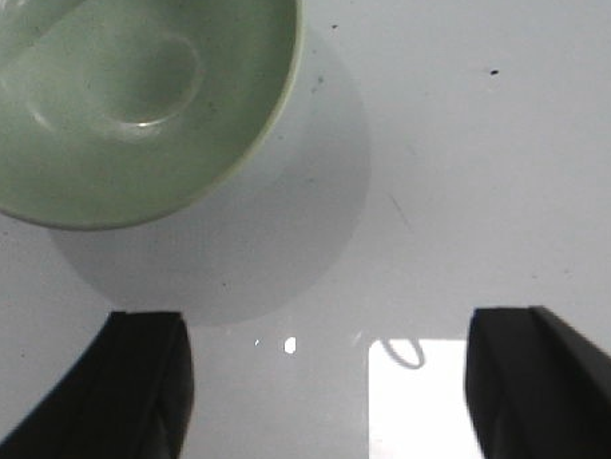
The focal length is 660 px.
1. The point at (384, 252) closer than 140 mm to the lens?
no
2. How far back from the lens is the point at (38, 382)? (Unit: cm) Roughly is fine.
27 cm
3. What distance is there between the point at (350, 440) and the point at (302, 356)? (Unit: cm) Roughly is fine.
4 cm
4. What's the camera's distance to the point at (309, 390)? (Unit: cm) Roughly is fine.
27 cm
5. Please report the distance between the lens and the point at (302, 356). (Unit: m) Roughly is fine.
0.27 m
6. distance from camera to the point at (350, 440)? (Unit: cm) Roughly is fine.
27 cm
